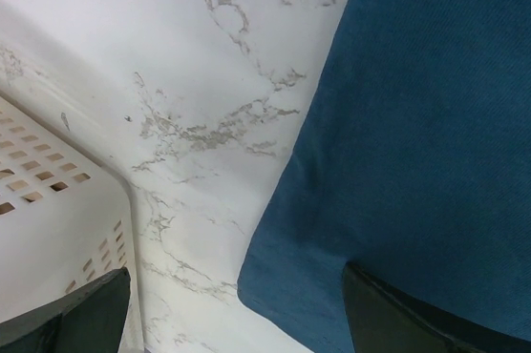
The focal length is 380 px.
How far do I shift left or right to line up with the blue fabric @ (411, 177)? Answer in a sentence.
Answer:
The left/right displacement of the blue fabric @ (411, 177) relative to the tool tip is 5.2 cm to the right.
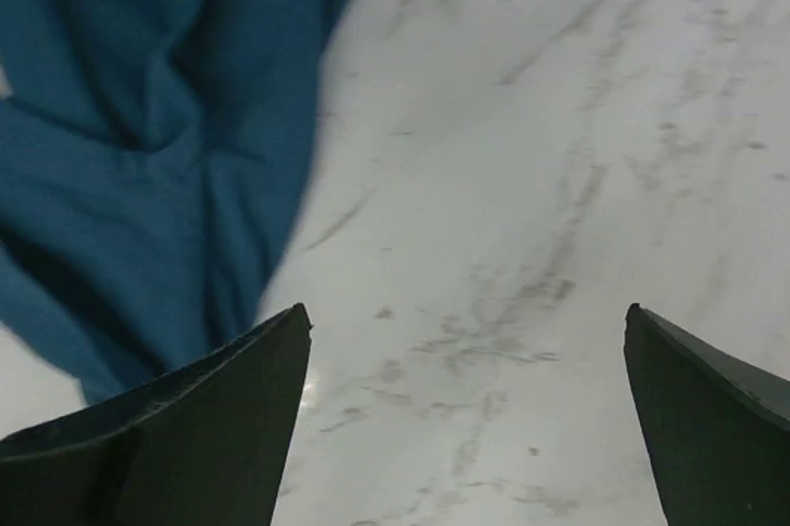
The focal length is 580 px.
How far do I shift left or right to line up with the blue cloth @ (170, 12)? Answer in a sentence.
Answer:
The left/right displacement of the blue cloth @ (170, 12) relative to the tool tip is 13.7 cm to the left.
